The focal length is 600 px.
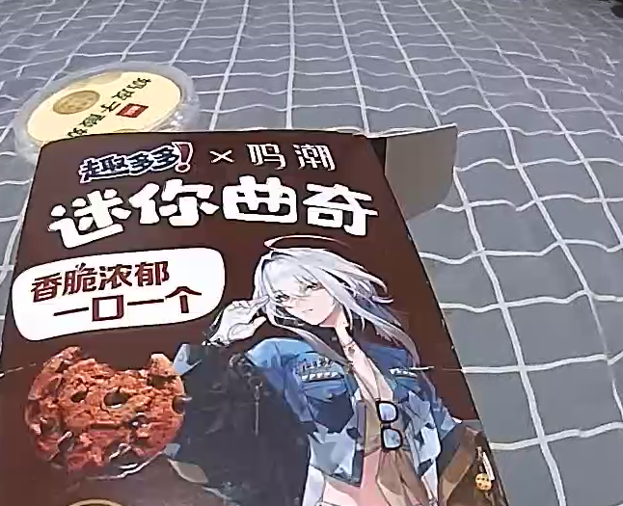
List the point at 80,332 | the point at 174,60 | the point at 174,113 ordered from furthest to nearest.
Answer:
the point at 174,60 → the point at 174,113 → the point at 80,332

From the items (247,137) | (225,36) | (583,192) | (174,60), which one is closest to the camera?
(247,137)

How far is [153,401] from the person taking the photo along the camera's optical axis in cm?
9.6

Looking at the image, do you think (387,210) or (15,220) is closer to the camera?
(387,210)

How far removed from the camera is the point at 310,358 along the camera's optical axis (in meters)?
0.107

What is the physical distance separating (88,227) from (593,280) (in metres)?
0.249

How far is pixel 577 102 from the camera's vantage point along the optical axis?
0.439m

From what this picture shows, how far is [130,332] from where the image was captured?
0.347 feet

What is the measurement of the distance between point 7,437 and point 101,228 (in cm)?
5.2

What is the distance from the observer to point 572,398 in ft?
0.739

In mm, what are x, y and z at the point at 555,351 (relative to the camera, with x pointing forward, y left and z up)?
(246, -109, -40)

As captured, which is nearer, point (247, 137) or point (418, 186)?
point (247, 137)

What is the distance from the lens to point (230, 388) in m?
0.100

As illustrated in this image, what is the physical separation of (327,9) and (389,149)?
50.3cm

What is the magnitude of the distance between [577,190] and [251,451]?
0.310 m

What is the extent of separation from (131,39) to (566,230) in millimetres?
428

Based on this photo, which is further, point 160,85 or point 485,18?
point 485,18

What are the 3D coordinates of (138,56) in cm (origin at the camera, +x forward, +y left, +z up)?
(49.2, 14.7, 17.9)

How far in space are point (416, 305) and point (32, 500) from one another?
0.082 m

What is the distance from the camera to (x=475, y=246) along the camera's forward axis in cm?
29.7

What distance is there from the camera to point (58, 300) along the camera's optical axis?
110mm

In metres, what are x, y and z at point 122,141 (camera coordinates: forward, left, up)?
(0.150, 0.049, 0.031)

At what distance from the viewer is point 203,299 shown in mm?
114
